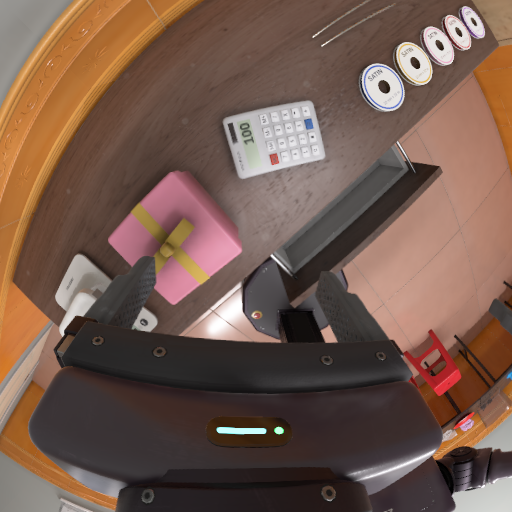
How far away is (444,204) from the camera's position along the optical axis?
125.9 centimetres

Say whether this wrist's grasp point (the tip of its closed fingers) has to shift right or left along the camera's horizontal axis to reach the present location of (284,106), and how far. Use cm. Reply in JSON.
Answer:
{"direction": "right", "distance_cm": 5.5}

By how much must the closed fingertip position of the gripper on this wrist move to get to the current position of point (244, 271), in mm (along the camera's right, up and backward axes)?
(-9, -14, -287)

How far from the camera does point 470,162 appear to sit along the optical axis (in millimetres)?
1146

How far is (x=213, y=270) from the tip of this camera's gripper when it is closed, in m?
0.177

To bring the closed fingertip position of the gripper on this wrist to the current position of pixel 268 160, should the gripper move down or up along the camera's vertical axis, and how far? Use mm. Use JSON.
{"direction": "up", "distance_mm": 160}

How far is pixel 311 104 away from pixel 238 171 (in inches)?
6.28

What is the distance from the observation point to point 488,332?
1.775m

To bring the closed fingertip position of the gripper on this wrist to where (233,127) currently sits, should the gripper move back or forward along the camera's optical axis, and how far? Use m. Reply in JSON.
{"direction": "forward", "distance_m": 0.170}

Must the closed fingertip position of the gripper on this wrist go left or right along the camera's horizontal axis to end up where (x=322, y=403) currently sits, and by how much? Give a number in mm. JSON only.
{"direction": "right", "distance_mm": 29}

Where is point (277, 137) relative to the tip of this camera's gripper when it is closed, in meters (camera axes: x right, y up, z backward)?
(0.045, 0.194, -0.183)

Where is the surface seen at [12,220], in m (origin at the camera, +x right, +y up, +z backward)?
(-0.458, 0.067, -0.301)

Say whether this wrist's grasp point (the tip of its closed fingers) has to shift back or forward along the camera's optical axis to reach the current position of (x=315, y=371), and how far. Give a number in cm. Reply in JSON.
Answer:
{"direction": "back", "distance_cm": 9.7}

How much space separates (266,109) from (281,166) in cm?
9.3

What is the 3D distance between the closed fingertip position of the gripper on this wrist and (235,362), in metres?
0.098

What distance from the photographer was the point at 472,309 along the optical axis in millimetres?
1688

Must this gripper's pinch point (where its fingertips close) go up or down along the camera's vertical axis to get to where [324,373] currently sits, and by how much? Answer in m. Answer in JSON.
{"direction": "down", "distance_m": 0.020}

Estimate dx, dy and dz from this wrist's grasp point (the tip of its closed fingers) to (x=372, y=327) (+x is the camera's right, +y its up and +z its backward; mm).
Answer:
(68, -20, 55)

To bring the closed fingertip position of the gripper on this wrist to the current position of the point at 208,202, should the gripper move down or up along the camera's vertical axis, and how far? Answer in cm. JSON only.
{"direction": "up", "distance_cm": 9.2}

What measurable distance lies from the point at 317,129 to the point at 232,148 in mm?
137
